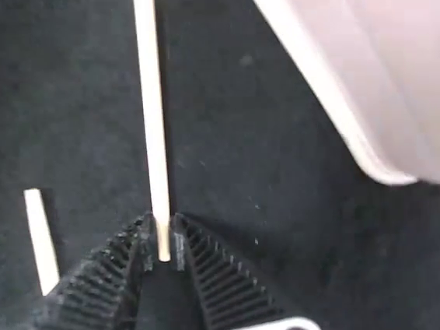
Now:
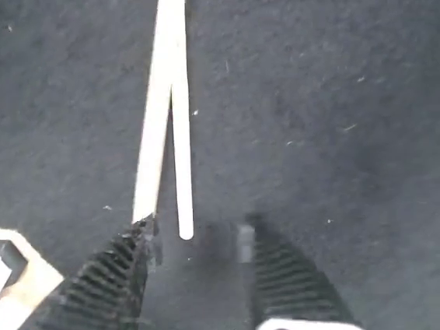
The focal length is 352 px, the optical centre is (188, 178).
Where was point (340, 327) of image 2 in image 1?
on the gripper
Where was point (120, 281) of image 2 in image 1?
on the gripper
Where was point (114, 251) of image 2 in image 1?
on the gripper
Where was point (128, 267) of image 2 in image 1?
on the gripper
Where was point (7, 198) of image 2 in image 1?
out of view
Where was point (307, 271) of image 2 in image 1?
on the gripper
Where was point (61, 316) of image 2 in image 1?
on the gripper
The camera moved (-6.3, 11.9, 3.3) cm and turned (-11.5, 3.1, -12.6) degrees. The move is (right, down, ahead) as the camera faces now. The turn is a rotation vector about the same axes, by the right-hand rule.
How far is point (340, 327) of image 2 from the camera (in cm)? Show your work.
Same point in image 1: it moves with the camera, so can't triangulate
Depth ≈ 7.7 cm
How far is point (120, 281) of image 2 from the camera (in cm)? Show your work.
Same point in image 1: it moves with the camera, so can't triangulate
Depth ≈ 9.8 cm
